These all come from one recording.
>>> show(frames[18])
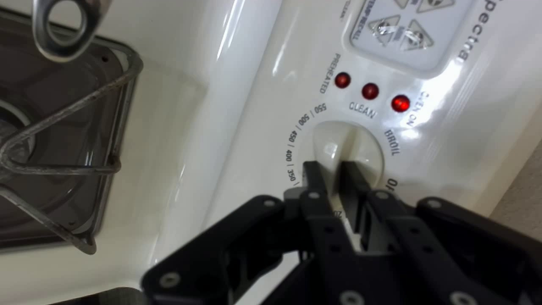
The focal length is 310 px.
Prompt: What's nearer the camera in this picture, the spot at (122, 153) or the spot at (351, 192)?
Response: the spot at (351, 192)

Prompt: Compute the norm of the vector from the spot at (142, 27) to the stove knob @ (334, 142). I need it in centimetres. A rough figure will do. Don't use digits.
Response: twenty-two centimetres

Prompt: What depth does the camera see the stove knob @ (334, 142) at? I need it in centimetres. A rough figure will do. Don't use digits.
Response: eighteen centimetres

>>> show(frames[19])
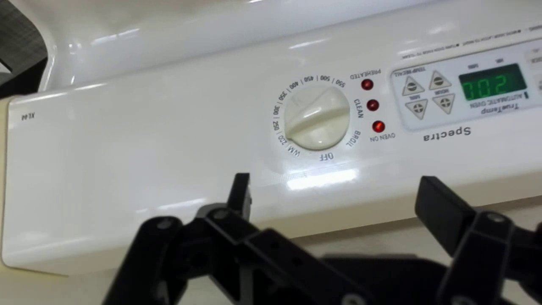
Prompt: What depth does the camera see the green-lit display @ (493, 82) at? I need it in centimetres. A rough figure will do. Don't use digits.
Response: twenty-four centimetres

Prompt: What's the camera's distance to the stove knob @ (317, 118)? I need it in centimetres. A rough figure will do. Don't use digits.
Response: twenty-four centimetres

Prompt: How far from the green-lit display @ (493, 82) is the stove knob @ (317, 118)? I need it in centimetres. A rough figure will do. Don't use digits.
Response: fourteen centimetres

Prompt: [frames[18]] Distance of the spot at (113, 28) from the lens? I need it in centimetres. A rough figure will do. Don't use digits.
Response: twenty-eight centimetres

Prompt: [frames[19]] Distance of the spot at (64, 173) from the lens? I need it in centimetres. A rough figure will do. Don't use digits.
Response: twenty-seven centimetres

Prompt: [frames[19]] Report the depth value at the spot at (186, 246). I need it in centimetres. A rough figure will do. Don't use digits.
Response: eleven centimetres

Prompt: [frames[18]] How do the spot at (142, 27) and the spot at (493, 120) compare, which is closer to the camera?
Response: the spot at (493, 120)

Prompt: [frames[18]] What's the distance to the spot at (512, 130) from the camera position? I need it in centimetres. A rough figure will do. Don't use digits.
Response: fifteen centimetres

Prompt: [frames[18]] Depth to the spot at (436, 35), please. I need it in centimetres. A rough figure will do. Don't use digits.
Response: sixteen centimetres

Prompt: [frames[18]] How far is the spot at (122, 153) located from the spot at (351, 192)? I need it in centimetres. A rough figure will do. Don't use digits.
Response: twenty-seven centimetres

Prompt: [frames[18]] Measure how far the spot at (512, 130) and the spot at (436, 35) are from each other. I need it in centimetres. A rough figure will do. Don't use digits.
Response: six centimetres

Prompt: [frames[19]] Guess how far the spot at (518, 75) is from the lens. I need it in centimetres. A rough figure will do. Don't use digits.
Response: twenty-four centimetres

